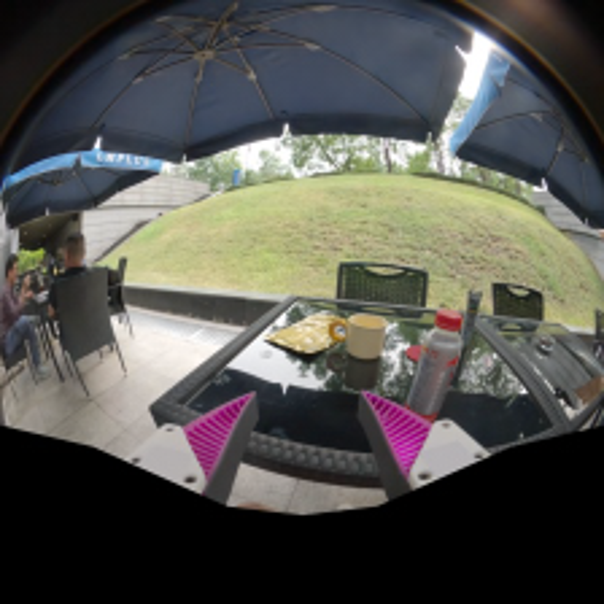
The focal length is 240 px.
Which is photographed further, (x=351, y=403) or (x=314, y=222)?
(x=314, y=222)

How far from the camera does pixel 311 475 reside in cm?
23.5

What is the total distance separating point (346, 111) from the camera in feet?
4.655

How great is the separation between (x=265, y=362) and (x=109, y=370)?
5.950 ft

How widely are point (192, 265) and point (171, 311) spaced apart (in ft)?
4.726

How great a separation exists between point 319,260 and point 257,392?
3.332 metres

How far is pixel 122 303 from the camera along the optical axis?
5.941 ft

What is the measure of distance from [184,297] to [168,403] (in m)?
2.751

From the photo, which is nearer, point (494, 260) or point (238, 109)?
point (238, 109)

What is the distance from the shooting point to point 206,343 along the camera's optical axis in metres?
2.117

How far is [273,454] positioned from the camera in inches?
9.97

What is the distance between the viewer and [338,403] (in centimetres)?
36.8

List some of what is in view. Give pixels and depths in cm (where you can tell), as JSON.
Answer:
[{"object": "red cap", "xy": [448, 322], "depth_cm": 26.4}, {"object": "dark glass table", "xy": [297, 370]}, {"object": "tan cup", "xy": [365, 338], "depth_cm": 49.3}, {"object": "grass slope", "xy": [324, 230], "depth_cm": 395.9}]

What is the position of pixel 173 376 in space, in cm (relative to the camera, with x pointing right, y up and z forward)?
(-97.0, -56.3, 152.7)

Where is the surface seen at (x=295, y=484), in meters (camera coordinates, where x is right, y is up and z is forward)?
(-0.032, -0.802, 0.801)

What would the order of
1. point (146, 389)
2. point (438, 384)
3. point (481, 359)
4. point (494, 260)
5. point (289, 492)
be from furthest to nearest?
point (494, 260) → point (146, 389) → point (289, 492) → point (481, 359) → point (438, 384)

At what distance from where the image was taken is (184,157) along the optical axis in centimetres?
205.8

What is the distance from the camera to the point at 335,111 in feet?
4.736
